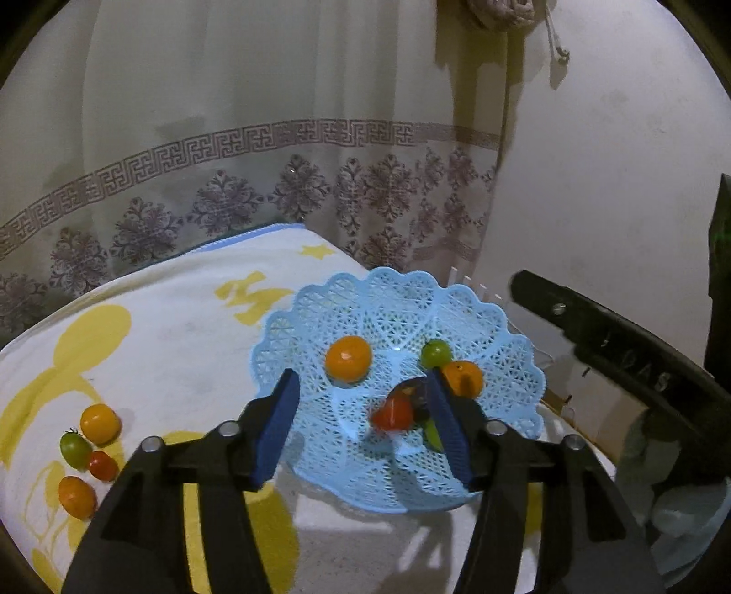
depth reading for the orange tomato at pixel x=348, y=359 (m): 0.22
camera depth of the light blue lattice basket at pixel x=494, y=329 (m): 0.23
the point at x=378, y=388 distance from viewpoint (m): 0.23
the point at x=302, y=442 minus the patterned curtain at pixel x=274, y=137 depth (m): -0.27
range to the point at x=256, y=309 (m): 0.29
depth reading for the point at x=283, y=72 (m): 0.36
